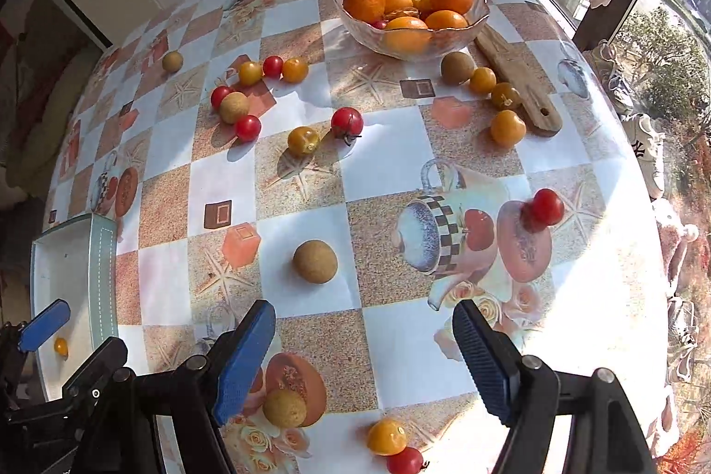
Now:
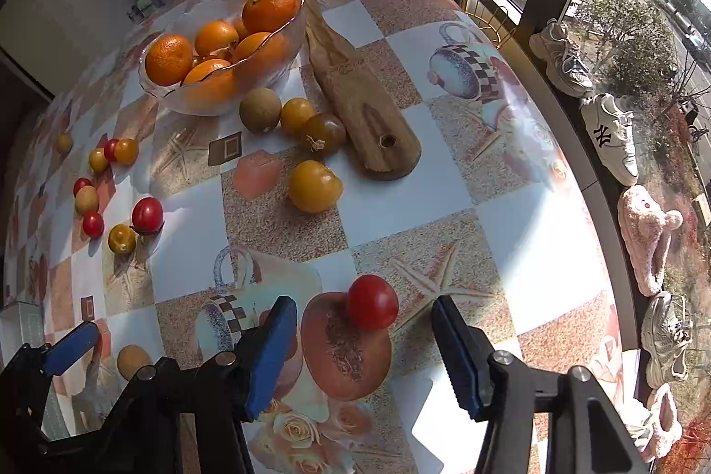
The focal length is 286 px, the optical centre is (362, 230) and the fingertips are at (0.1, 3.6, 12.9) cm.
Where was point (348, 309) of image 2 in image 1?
[531, 212]
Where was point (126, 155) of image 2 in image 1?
[296, 72]
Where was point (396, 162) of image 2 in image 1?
[551, 125]
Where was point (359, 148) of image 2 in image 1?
[528, 111]
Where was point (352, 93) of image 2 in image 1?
[517, 75]
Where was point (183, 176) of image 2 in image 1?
[376, 100]
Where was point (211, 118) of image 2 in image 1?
[400, 62]
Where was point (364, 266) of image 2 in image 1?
[535, 187]
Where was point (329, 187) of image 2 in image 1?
[520, 131]
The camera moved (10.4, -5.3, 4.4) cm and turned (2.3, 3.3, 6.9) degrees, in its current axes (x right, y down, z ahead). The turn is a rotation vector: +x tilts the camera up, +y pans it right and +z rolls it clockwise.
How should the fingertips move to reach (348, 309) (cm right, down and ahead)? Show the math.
Same point in image 1: (531, 212)
Lens distortion: too large to triangulate
Estimated depth ~ 11.9 cm
Right of the camera = (x - centre x) * depth / focal length = (348 - 362) * 11.9 / 286 = -0.6 cm
Down from the camera = (y - centre y) * depth / focal length = (309 - 230) * 11.9 / 286 = 3.3 cm
Offset = (right, down, depth) - fingertips = (-0.6, 3.3, 11.9) - (0.1, 3.6, 12.9) = (-0.7, -0.3, -1.0) cm
Between the fingers? yes
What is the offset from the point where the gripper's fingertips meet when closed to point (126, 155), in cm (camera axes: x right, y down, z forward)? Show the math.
Same point in image 1: (296, 72)
Lens distortion: too large to triangulate
Estimated depth ~ 15.7 cm
Right of the camera ~ -18.1 cm
Down from the camera ~ -5.8 cm
Offset = (right, down, depth) - fingertips = (-18.1, -5.8, 15.7) - (0.1, 3.6, 12.9) = (-18.2, -9.4, 2.8) cm
Between the fingers? no
